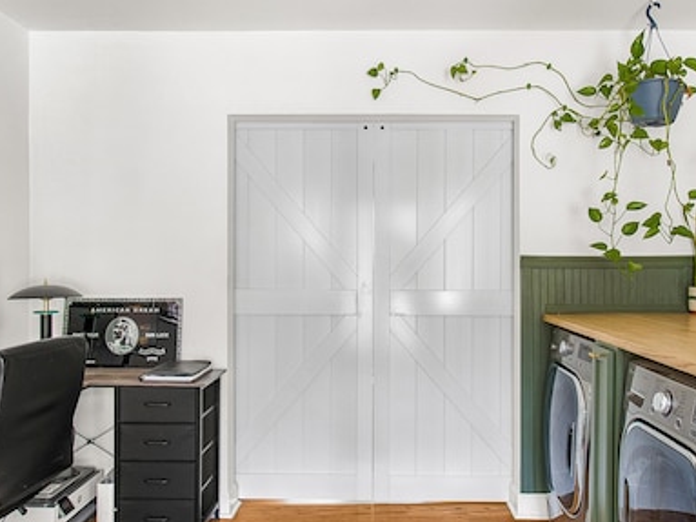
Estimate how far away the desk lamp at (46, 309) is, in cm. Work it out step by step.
Edge pixels: (38, 329), (82, 295)
True span ≈ 27.2 cm
Apparent span = √((82 − 38)² + (329 − 295)²) = 56 px
Focal length ≈ 530 px
Distance = focal length × true span / apparent span = 530 × 27.2 / 56 = 257.4 cm
